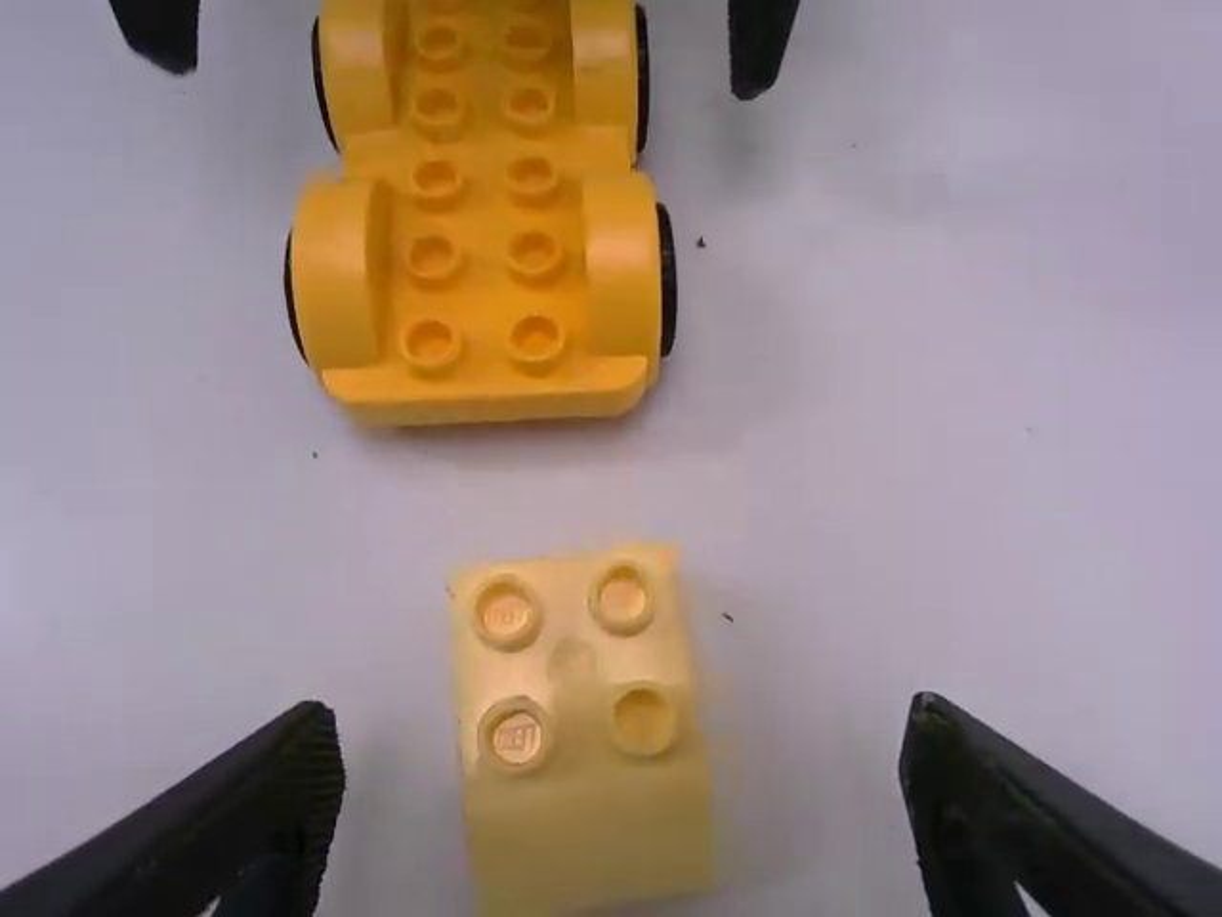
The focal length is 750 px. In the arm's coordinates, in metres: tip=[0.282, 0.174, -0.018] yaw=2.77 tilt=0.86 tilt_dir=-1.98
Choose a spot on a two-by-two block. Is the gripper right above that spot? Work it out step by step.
Two-by-two block: at (583, 734)
Where the gripper would land: (618, 743)
Gap right in the picture ≈ -0.005 m
Gap up in the picture ≈ 0.001 m
Picture right, in the arm's axes = (cos(yaw), sin(yaw)) = (cos(2.77), sin(2.77)) = (-0.932, 0.363)
Picture up, in the arm's axes = (-sin(yaw), cos(yaw)) = (-0.363, -0.932)
Move = gap right × picture right + gap up × picture up = -0.005 × (-0.932, 0.363) + 0.001 × (-0.363, -0.932) = (0.004, -0.003) m
Target = tip + move = (0.282, 0.174) + (0.004, -0.003) = (0.286, 0.171) m
Distance to move = √(0.004² + (-0.003)²) = 0.005 m
Lined up (within 0.02 m)? 0.005 < 0.02, so yes
